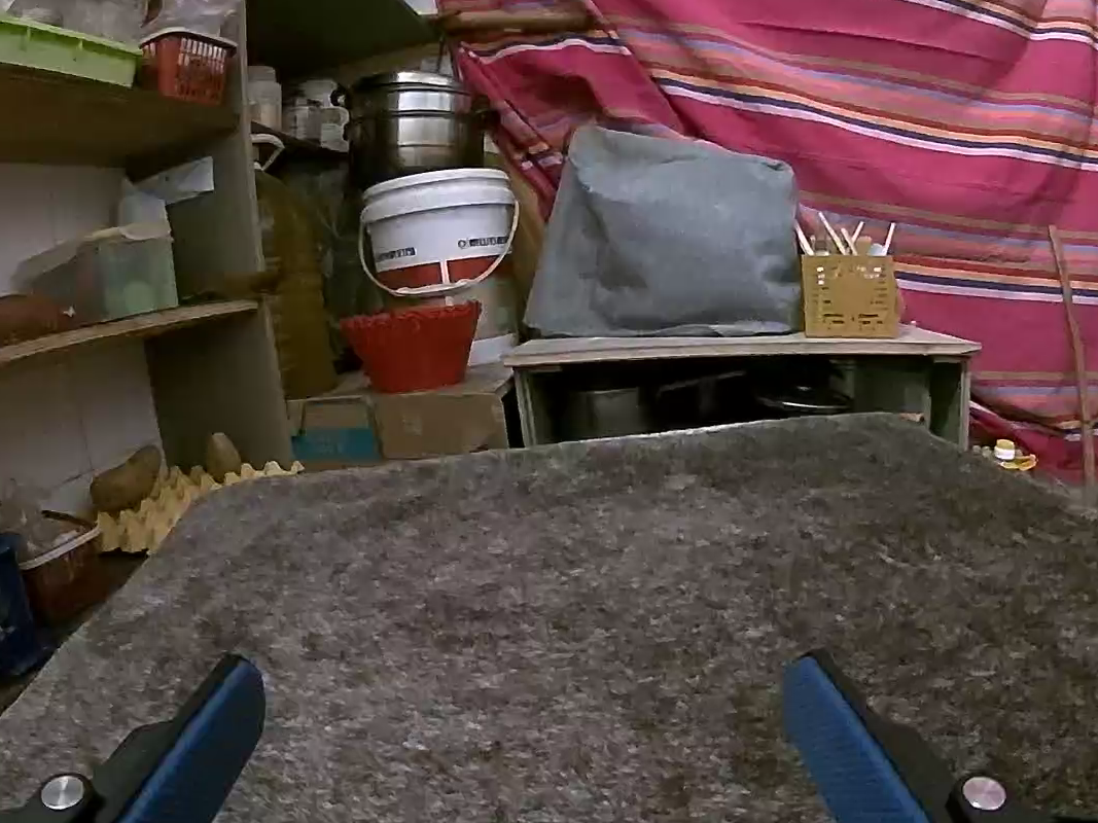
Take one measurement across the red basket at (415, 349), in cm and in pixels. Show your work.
True span ≈ 18.0 cm
Edge pixels: (360, 357), (473, 341)
Span in the image = √((473 − 360)² + (357 − 341)²) = 114 px
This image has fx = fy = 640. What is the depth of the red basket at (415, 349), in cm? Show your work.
Depth = focal length × true span ÷ span in the image = 640 × 18.0 ÷ 114 = 101.1 cm
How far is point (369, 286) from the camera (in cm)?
118.1
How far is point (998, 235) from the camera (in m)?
1.06
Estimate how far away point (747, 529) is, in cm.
40.8
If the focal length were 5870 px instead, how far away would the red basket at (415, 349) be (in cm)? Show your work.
Depth = focal length × true span ÷ span in the image = 5870 × 18.0 ÷ 114 = 926.8 cm
